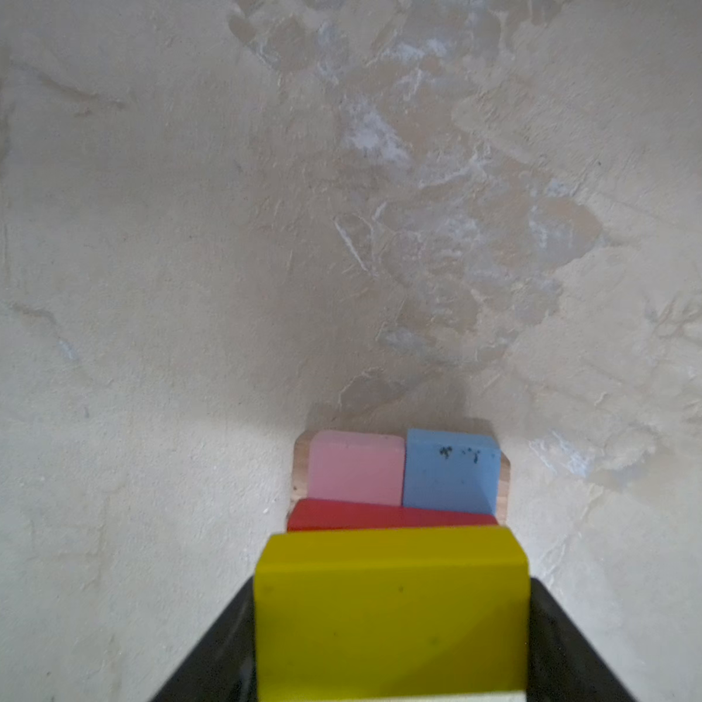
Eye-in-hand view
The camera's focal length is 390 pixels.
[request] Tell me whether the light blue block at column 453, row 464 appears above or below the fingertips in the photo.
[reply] The light blue block at column 453, row 464 appears above the fingertips in the photo.
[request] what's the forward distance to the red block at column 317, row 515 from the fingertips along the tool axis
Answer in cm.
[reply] In the gripper's forward direction, the gap from the tips to the red block at column 317, row 515 measures 1.7 centimetres.
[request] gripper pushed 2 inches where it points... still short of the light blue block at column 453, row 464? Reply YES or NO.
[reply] NO
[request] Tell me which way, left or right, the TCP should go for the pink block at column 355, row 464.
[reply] To reach the pink block at column 355, row 464, the hand has to go left.
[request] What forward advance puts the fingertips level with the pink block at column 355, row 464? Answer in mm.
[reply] The remaining forward travel before the fingers are even with the pink block at column 355, row 464 is 30 millimetres.
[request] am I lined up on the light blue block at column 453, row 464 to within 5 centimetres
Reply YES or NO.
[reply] YES
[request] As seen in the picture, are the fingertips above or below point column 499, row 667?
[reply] In the picture, the fingertips are above point column 499, row 667.
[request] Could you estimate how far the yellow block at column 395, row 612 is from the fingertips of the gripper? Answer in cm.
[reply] The straight-line distance between the gripper tips and the yellow block at column 395, row 612 is 1.0 centimetres.
